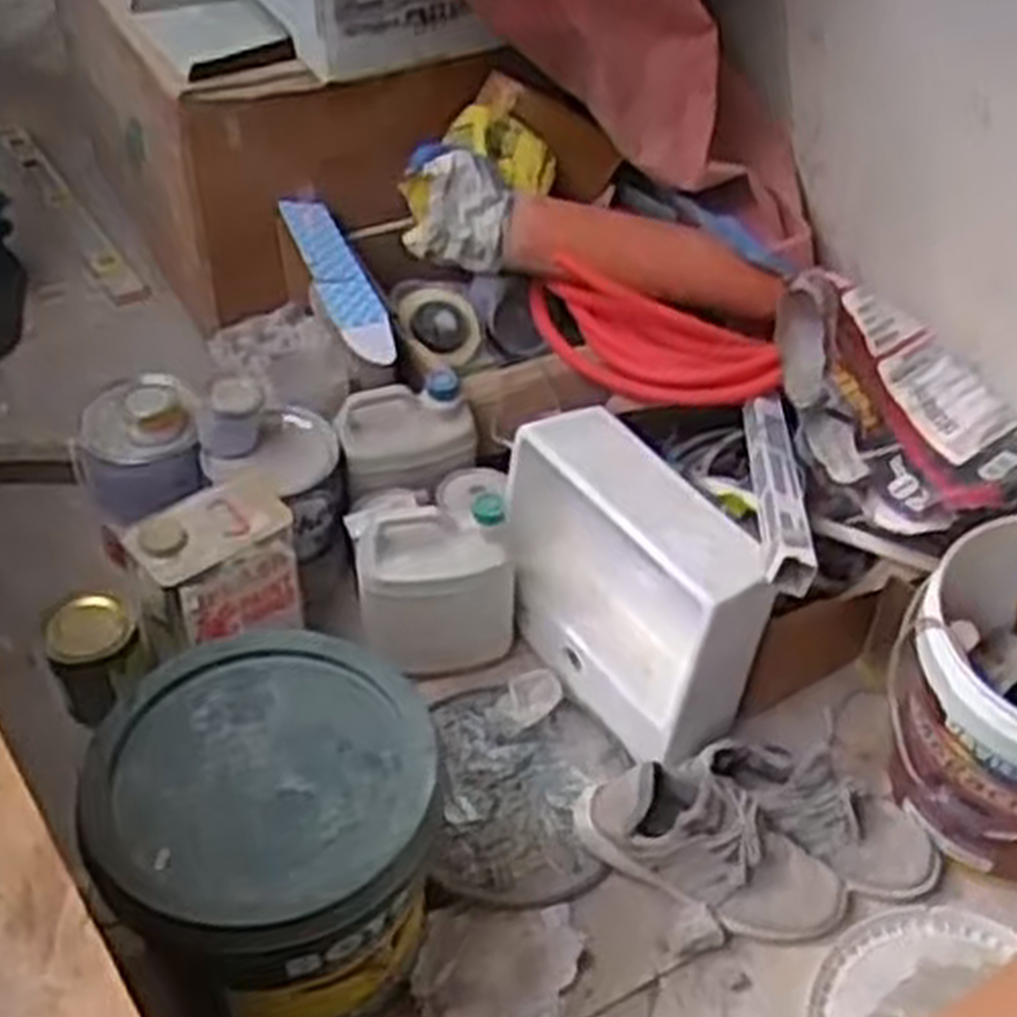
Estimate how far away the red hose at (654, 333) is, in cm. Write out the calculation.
Opposite edges: (530, 293), (780, 389)
True size ~ 36.9 cm
Apparent size = sqrt((780 - 530)**2 + (389 - 293)**2) = 268 px
Focal length ~ 1340 px
Depth = focal length * true size / apparent size = 1340 * 36.9 / 268 = 184.5 cm
